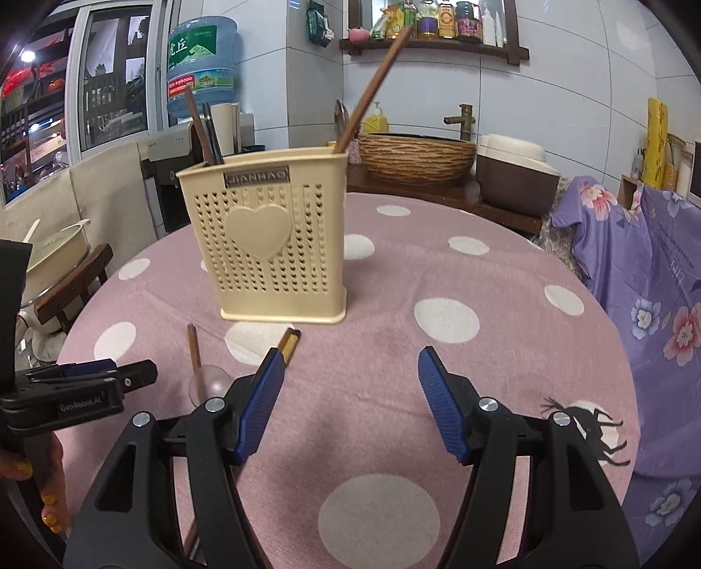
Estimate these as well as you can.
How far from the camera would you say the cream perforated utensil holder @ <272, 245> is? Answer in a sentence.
I'd say 212 mm.

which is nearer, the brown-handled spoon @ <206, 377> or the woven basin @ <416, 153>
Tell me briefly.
The brown-handled spoon, I think.

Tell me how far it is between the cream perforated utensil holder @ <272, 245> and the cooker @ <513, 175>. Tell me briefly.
Close to 575 mm.

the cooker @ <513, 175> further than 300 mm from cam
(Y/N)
Y

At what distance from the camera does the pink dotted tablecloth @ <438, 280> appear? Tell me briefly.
Depth: 319 mm.

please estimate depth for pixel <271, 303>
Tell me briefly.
Roughly 250 mm from the viewpoint.

